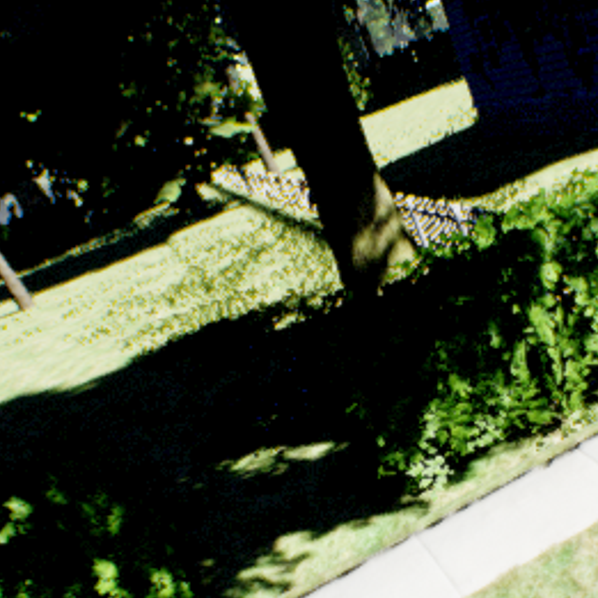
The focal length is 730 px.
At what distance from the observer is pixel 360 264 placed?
8.33 meters

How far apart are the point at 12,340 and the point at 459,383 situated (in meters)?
25.8

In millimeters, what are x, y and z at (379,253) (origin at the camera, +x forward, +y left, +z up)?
(8276, -921, 449)

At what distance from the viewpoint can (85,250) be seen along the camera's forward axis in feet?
172

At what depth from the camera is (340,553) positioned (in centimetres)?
701

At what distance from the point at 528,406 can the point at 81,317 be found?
2281cm

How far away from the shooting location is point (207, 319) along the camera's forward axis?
18904mm

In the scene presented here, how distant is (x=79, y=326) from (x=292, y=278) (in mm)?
9944

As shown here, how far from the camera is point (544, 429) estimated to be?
7337 millimetres

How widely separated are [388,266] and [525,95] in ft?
57.0

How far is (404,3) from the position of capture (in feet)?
30.8

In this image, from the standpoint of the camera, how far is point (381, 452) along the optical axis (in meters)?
6.93

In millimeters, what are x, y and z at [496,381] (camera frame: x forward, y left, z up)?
(7017, -1946, -804)

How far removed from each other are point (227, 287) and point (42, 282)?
2603 cm

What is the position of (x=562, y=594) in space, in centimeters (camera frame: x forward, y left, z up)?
(494, -196, -219)

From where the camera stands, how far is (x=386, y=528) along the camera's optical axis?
705 centimetres

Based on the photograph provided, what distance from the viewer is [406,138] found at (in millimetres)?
36408
